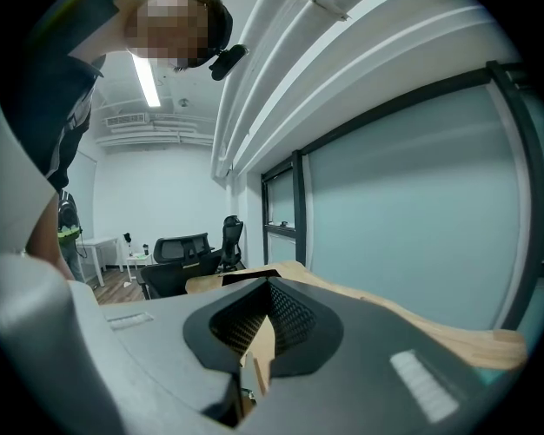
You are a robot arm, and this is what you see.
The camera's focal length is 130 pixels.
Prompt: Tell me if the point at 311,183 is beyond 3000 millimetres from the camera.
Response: nope

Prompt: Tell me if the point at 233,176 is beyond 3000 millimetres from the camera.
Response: nope

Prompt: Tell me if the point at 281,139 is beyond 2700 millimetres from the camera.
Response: nope

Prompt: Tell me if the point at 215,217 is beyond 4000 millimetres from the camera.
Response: nope

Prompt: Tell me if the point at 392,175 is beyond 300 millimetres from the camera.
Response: yep

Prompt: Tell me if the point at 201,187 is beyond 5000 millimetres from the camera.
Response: nope

